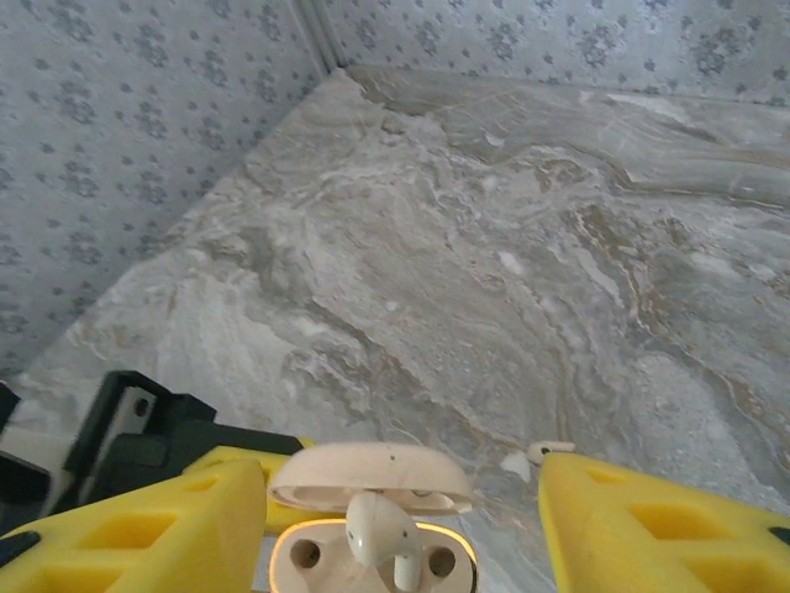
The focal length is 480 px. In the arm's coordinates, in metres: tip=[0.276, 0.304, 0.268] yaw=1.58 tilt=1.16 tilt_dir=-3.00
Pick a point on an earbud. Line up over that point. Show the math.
Earbud: at (383, 534)
Going straight down, the gripper lands at: (448, 530)
Offset right in the picture: about -0.011 m
Offset up in the picture: about -0.004 m
Picture right, in the arm's axes = (cos(yaw), sin(yaw)) = (cos(1.58), sin(1.58)) = (-0.009, 1.000)
Picture up, in the arm's axes = (-sin(yaw), cos(yaw)) = (-1.000, -0.009)
Move = offset right * picture right + offset up * picture up = -0.011 * (-0.009, 1.000) + (-0.004) * (-1.000, -0.009) = (0.004, -0.011) m
Goal = tip + move = (0.276, 0.304) + (0.004, -0.011) = (0.280, 0.293) m
Length of the move = sqrt(0.004^2 + (-0.011)^2) = 0.012 m
Lined up already (within 0.02 m)? 0.012 < 0.02, so yes
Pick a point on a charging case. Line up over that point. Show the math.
Charging case: at (322, 476)
Going straight down, the gripper lands at: (448, 530)
Offset right in the picture: about -0.025 m
Offset up in the picture: about 0.009 m
Picture right, in the arm's axes = (cos(yaw), sin(yaw)) = (cos(1.58), sin(1.58)) = (-0.009, 1.000)
Picture up, in the arm's axes = (-sin(yaw), cos(yaw)) = (-1.000, -0.009)
Move = offset right * picture right + offset up * picture up = -0.025 * (-0.009, 1.000) + 0.009 * (-1.000, -0.009) = (-0.009, -0.025) m
Goal = tip + move = (0.276, 0.304) + (-0.009, -0.025) = (0.267, 0.279) m
Length of the move = sqrt((-0.009)^2 + (-0.025)^2) = 0.027 m
Lined up already (within 0.02 m)? 0.027 >= 0.02, so no
